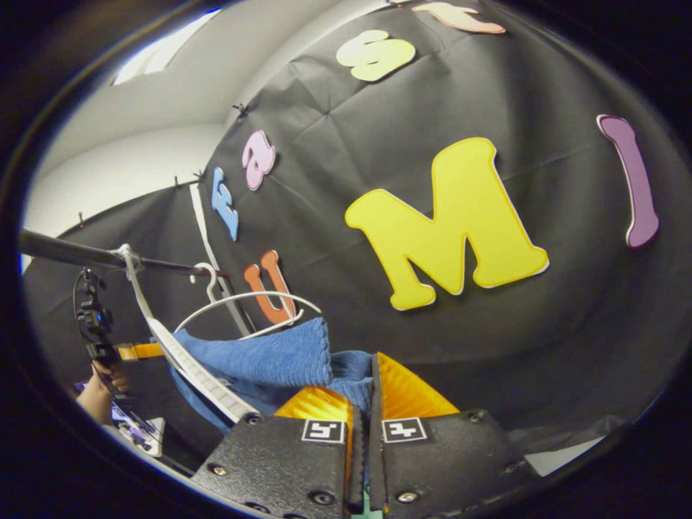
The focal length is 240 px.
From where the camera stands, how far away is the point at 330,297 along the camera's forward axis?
2.024 feet

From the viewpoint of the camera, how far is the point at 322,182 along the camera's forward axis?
53.3cm

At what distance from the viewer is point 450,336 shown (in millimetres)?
420

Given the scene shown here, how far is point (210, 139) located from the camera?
1773 mm

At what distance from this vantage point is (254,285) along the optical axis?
2.887 ft

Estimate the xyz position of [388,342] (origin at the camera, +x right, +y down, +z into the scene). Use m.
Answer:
(0.101, 0.230, 0.529)

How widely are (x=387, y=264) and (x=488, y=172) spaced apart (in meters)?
0.279

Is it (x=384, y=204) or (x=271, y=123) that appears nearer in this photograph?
(x=384, y=204)

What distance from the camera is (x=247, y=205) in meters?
0.783

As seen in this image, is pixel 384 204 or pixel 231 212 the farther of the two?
pixel 231 212

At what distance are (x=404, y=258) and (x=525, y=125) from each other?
1.218 feet

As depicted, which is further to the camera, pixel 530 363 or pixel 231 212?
pixel 231 212

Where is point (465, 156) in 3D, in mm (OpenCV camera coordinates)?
(190, -194, 305)

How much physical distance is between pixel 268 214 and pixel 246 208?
5.95 inches

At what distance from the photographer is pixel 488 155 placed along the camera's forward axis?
28.1 centimetres

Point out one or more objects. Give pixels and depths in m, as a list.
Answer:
- black cloth wall (549, 324): 0.280 m

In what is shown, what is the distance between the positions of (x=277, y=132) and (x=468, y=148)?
0.583m

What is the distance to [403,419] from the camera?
0.198 feet
